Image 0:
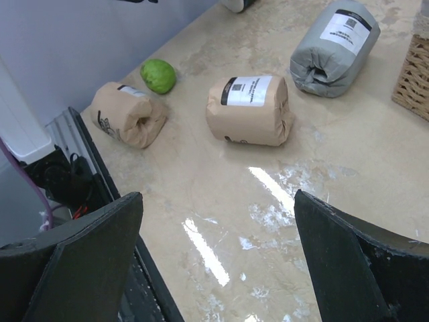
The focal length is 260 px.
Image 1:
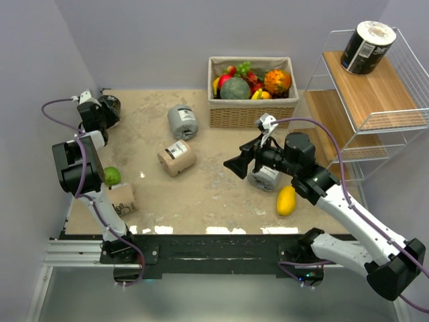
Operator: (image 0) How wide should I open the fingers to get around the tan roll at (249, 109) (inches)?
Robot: 5.3
